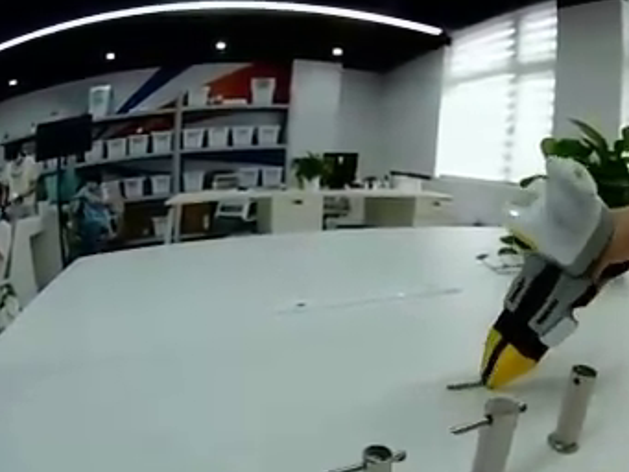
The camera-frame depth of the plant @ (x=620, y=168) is 645 millimetres.
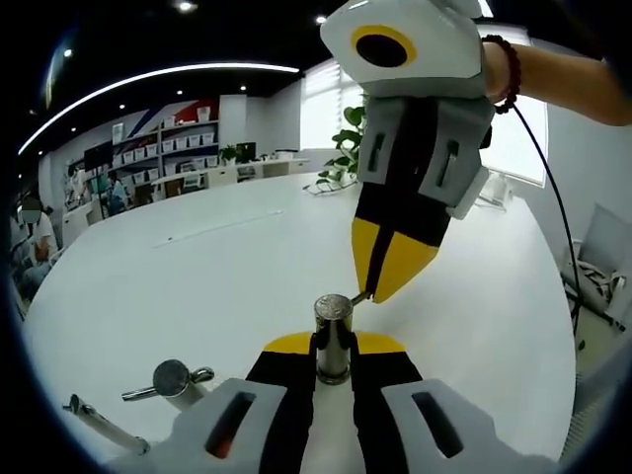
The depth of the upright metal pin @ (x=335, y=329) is 99 millimetres.
